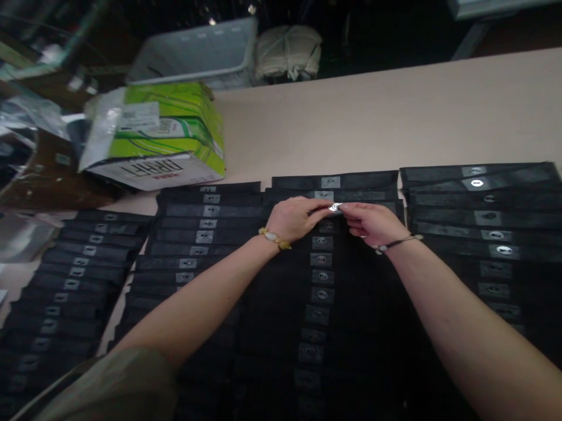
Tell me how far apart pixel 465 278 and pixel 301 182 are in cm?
36.9

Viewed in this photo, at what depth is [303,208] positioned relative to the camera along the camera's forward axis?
0.277 m

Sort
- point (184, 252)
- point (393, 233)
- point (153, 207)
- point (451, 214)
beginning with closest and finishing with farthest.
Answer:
1. point (393, 233)
2. point (451, 214)
3. point (184, 252)
4. point (153, 207)

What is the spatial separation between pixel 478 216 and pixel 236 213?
467 mm

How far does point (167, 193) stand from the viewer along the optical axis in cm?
49.4

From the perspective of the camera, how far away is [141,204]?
502 mm

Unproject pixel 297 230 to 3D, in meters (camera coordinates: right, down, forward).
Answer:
(0.027, 0.042, 0.285)

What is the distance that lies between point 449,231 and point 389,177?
17.0cm

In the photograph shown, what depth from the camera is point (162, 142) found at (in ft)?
1.211

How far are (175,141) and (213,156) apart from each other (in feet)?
0.255

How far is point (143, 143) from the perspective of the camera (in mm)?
368

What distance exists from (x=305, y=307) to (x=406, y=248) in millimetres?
218

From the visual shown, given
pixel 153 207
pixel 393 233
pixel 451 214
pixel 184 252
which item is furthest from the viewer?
pixel 153 207

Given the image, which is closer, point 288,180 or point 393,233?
point 393,233

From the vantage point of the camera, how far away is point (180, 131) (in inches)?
14.72

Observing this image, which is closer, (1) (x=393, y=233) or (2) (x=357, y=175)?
(1) (x=393, y=233)

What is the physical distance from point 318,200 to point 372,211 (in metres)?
0.085

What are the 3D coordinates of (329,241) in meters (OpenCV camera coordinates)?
(0.095, 0.080, 0.351)

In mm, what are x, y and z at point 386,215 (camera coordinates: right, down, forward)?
(159, 9, 269)

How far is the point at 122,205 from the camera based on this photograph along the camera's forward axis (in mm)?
523

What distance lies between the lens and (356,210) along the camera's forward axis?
289mm

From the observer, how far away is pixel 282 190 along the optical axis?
420mm

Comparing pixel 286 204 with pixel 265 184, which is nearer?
pixel 286 204
